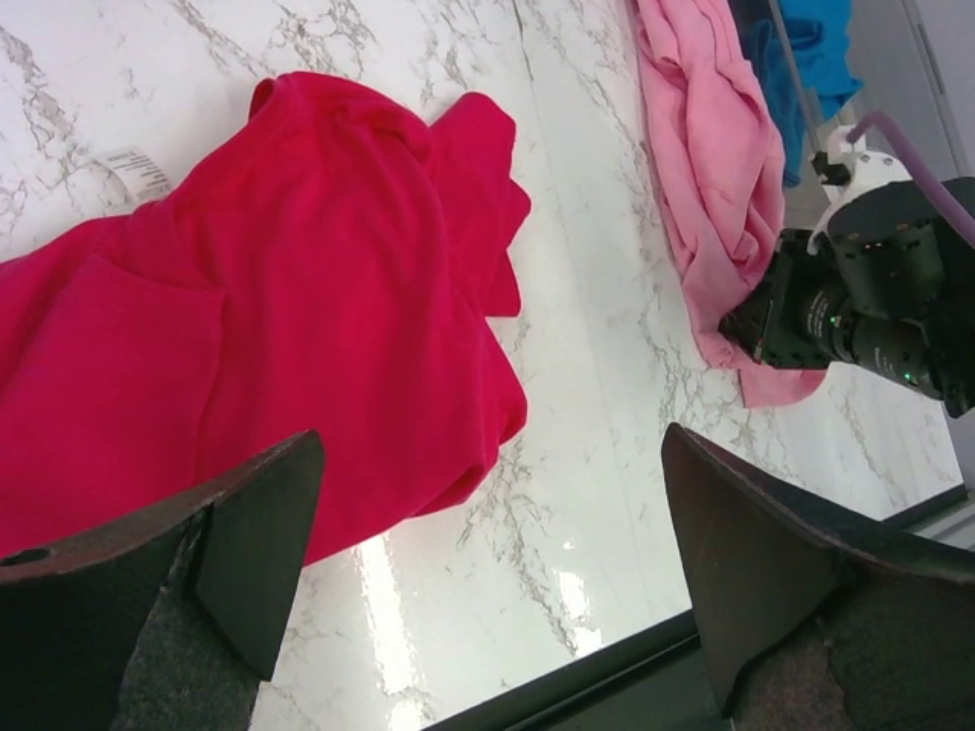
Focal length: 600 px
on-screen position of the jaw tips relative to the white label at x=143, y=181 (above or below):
below
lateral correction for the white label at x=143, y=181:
left
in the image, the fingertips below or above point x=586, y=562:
above
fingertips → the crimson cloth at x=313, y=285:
20.7cm
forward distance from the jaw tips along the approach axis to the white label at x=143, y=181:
20.2cm
